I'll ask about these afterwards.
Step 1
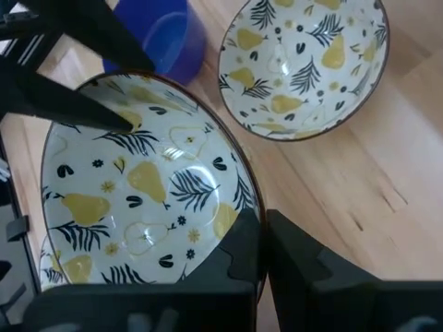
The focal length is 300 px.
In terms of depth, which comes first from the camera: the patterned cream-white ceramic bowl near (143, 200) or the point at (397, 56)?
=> Of the patterned cream-white ceramic bowl near (143, 200) and the point at (397, 56), the lower depth value goes to the patterned cream-white ceramic bowl near (143, 200).
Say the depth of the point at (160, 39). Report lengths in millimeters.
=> Seen from the camera, the point at (160, 39) lies at a depth of 348 millimetres.
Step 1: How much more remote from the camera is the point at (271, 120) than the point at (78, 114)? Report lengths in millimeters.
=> Seen from the camera, the point at (271, 120) lies further off than the point at (78, 114) by about 109 millimetres.
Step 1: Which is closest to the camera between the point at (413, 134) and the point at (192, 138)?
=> Depth-wise, of the point at (413, 134) and the point at (192, 138), the nearer is the point at (192, 138).
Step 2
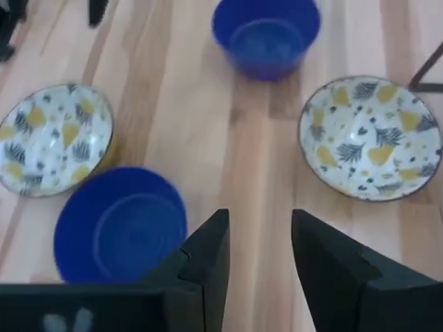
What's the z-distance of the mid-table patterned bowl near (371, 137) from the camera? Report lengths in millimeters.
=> Looking through the camera, the mid-table patterned bowl near (371, 137) is about 294 millimetres away.
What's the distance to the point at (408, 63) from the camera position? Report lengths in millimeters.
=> The point at (408, 63) sits 335 millimetres from the camera.
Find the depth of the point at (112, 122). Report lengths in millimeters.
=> From where the picture was taken, the point at (112, 122) is about 286 millimetres away.
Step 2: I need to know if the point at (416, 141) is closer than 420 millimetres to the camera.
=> yes
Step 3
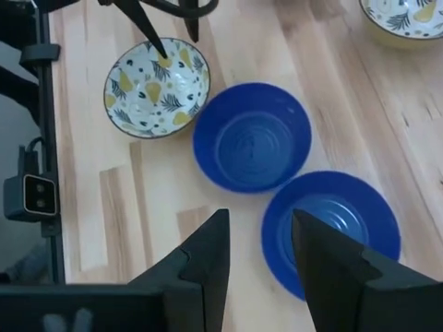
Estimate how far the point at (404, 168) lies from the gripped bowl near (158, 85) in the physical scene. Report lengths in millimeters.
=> Going straight from the gripped bowl near (158, 85) to the point at (404, 168) covers 294 millimetres.
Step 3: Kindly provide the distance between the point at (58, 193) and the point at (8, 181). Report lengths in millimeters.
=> The distance from the point at (58, 193) to the point at (8, 181) is 56 millimetres.
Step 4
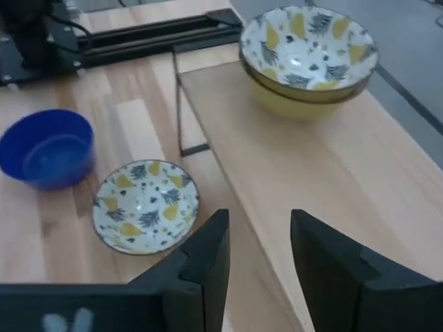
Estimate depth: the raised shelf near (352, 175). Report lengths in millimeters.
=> From where the picture was taken, the raised shelf near (352, 175) is about 268 millimetres away.
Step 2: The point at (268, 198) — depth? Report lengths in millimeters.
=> The scene depth at the point at (268, 198) is 299 millimetres.
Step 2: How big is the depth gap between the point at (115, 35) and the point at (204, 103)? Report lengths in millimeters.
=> The depth of the point at (115, 35) minus the depth of the point at (204, 103) comes out to 54 millimetres.
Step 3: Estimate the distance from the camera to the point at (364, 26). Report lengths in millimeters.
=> The z-distance from the camera to the point at (364, 26) is 357 millimetres.
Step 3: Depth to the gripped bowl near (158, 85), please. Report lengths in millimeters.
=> The scene depth at the gripped bowl near (158, 85) is 370 millimetres.
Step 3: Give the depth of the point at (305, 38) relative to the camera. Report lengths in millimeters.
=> The z-distance from the camera to the point at (305, 38) is 368 millimetres.
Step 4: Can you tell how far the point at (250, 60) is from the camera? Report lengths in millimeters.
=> Looking through the camera, the point at (250, 60) is about 262 millimetres away.
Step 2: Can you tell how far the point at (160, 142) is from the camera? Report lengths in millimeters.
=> The scene depth at the point at (160, 142) is 336 millimetres.
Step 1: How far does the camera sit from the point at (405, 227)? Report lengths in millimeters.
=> The point at (405, 227) appears at a camera distance of 204 millimetres.
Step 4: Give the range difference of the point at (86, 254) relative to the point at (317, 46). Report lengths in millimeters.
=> The depth of the point at (86, 254) exceeds that of the point at (317, 46) by 66 millimetres.
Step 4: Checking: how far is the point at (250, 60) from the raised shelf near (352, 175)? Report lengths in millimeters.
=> The segment joining the point at (250, 60) and the raised shelf near (352, 175) has a length of 138 millimetres.
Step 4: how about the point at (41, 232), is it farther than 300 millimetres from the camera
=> yes
